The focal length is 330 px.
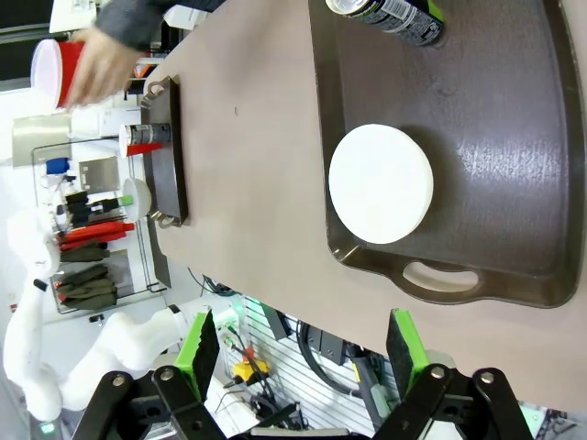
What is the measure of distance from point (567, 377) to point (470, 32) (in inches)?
13.53

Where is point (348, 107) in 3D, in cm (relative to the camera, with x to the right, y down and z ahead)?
(6.0, -14.2, 37.6)

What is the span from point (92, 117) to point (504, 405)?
15.416ft

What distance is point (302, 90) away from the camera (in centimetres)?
43.1

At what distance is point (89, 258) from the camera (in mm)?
3530

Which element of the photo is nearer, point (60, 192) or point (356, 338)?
point (356, 338)

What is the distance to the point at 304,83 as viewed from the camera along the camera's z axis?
427mm

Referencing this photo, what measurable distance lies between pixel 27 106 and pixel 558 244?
189.87 inches

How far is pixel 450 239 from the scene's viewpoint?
1.021 feet

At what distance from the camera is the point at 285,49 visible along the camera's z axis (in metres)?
0.44

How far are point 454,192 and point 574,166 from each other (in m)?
0.12

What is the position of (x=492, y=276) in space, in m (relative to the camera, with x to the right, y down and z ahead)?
(0.185, 0.047, 0.278)

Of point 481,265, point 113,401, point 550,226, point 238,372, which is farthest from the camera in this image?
point 238,372

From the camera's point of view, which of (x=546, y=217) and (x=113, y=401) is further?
(x=546, y=217)

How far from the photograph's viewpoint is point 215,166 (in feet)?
2.16

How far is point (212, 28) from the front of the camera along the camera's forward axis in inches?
22.71

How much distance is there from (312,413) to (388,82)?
84.2cm

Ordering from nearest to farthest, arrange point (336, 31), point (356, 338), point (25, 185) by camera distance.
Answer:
point (336, 31) < point (356, 338) < point (25, 185)

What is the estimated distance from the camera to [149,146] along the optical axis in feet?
2.65

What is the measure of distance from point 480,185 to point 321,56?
237mm

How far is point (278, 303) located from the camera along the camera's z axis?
576mm

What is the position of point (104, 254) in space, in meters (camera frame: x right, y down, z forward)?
(-2.415, 0.336, 3.664)

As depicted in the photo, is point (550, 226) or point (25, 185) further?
point (25, 185)
